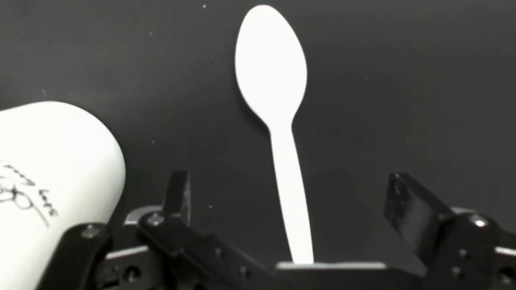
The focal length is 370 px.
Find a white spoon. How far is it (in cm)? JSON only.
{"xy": [269, 54], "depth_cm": 16.8}
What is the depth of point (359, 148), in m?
0.184
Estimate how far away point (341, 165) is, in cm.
18.7
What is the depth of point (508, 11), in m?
0.162
